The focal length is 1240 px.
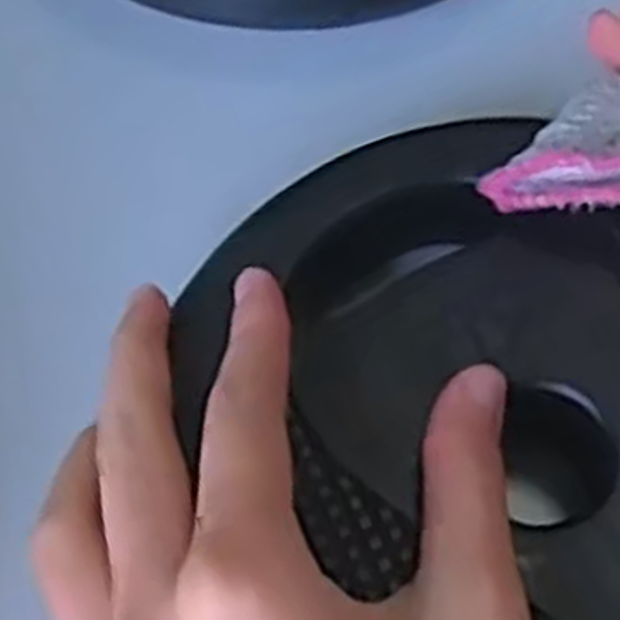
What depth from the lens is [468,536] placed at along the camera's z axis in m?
0.242

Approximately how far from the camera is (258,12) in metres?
0.344

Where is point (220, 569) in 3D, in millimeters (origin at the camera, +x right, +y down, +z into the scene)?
(-15, 44, 221)

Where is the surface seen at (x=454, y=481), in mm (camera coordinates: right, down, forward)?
(29, 34, 252)

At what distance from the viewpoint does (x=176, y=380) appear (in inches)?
10.95

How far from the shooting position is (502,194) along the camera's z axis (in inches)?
11.33

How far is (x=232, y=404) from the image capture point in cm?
25.1

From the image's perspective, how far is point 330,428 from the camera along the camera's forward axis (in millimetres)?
280

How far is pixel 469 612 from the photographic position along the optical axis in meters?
0.232

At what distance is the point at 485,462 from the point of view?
258 mm

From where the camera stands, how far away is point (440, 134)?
30.8cm

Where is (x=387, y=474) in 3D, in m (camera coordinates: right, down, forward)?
(0.017, 0.035, 0.272)
